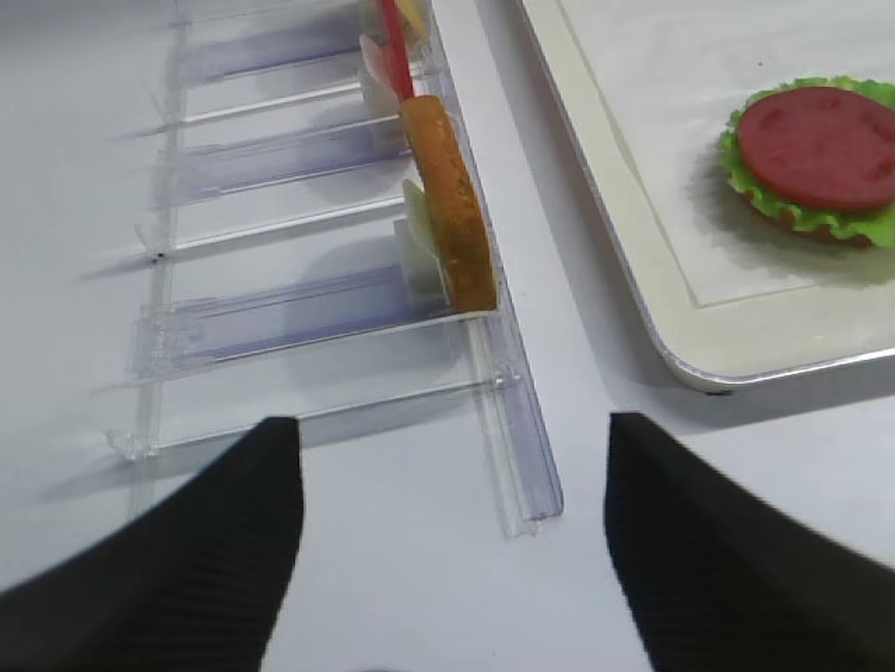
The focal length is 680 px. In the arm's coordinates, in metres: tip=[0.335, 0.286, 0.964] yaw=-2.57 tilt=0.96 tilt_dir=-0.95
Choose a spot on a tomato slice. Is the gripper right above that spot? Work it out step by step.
Tomato slice: at (818, 143)
Where the gripper would land: (481, 618)
Gap right in the image ≈ 0.170 m
Gap up in the image ≈ 0.202 m
Image right, in the arm's axes = (cos(yaw), sin(yaw)) = (cos(-2.57), sin(-2.57)) = (-0.841, -0.541)
Image up, in the arm's axes = (-sin(yaw), cos(yaw)) = (0.541, -0.841)
Move = gap right × image right + gap up × image up = 0.170 × (-0.841, -0.541) + 0.202 × (0.541, -0.841) = (-0.034, -0.262) m
Goal = tip + move = (0.335, 0.286) + (-0.034, -0.262) = (0.301, 0.024) m
Length of the move = √((-0.034)² + (-0.262)²) = 0.264 m
Lined up (within 0.02 m)? 0.264 ≥ 0.02, so no
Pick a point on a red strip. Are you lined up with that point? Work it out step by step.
Red strip: at (402, 83)
Where the gripper would land: (481, 618)
Gap right in the image ≈ -0.030 m
Gap up in the image ≈ 0.242 m
Image right, in the arm's axes = (cos(yaw), sin(yaw)) = (cos(-2.57), sin(-2.57)) = (-0.841, -0.541)
Image up, in the arm's axes = (-sin(yaw), cos(yaw)) = (0.541, -0.841)
Move = gap right × image right + gap up × image up = -0.030 × (-0.841, -0.541) + 0.242 × (0.541, -0.841) = (0.156, -0.187) m
Goal = tip + move = (0.335, 0.286) + (0.156, -0.187) = (0.491, 0.099) m
Length of the move = √(0.156² + (-0.187)²) = 0.244 m
Lined up (within 0.02 m)? 0.244 ≥ 0.02, so no
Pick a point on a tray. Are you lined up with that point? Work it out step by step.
Tray: at (803, 328)
Where the gripper would land: (481, 618)
Gap right in the image ≈ 0.148 m
Gap up in the image ≈ 0.116 m
Image right, in the arm's axes = (cos(yaw), sin(yaw)) = (cos(-2.57), sin(-2.57)) = (-0.841, -0.541)
Image up, in the arm's axes = (-sin(yaw), cos(yaw)) = (0.541, -0.841)
Move = gap right × image right + gap up × image up = 0.148 × (-0.841, -0.541) + 0.116 × (0.541, -0.841) = (-0.062, -0.178) m
Goal = tip + move = (0.335, 0.286) + (-0.062, -0.178) = (0.273, 0.108) m
Length of the move = √((-0.062)² + (-0.178)²) = 0.188 m
Lined up (within 0.02 m)? 0.188 ≥ 0.02, so no
